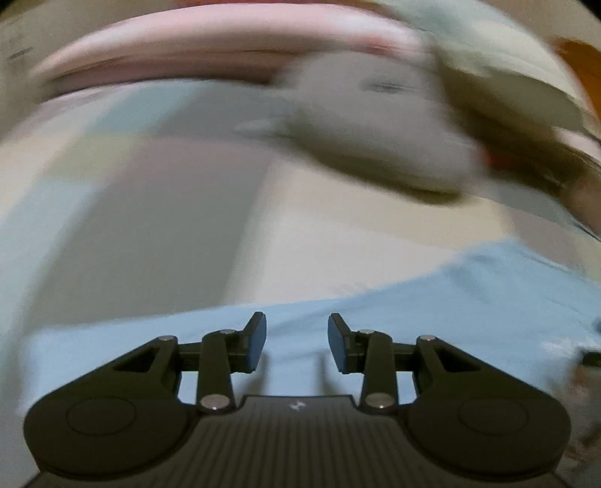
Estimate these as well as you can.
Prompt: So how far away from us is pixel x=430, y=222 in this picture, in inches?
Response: ~12.3 inches

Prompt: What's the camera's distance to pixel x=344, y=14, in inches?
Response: ~15.8 inches

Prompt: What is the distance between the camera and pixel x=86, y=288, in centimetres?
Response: ~20.7 centimetres

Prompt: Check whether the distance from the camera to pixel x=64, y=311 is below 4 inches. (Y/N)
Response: N

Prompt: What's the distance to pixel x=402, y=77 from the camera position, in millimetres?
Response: ~384 millimetres

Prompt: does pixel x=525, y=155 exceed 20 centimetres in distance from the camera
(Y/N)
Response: Y

